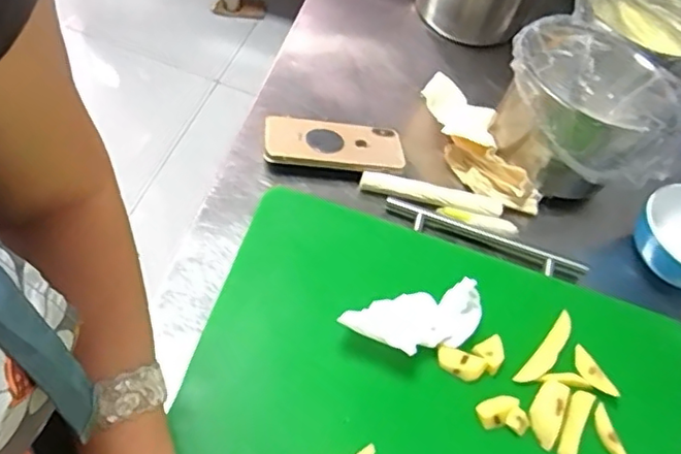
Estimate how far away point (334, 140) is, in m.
0.641
